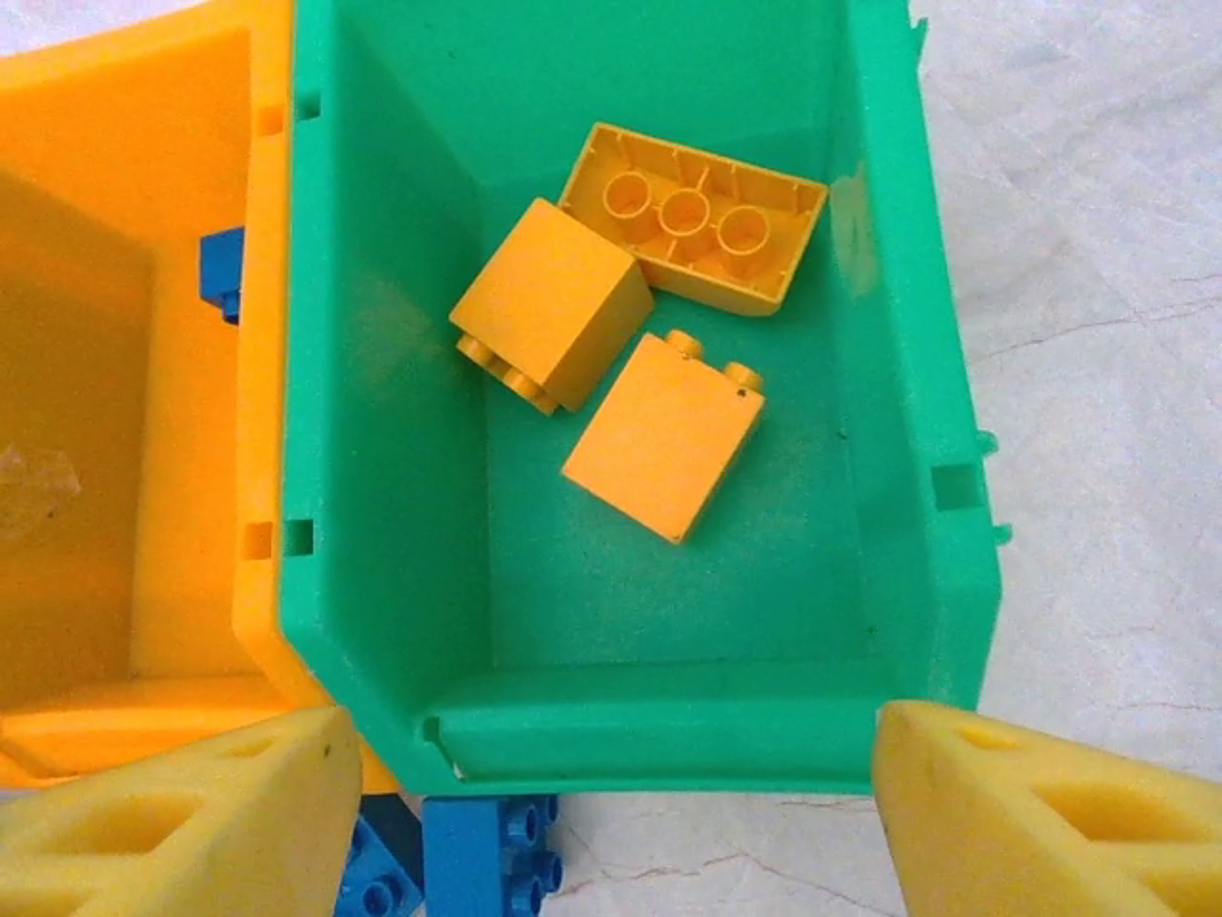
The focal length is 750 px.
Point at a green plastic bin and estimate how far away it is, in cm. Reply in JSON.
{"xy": [516, 640], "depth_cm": 20.2}
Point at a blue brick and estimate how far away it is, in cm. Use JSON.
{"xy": [489, 864], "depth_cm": 16.8}
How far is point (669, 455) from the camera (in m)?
0.169
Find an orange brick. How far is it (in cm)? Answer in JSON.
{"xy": [659, 444], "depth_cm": 16.9}
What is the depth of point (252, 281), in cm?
15.1
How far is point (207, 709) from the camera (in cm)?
17.5
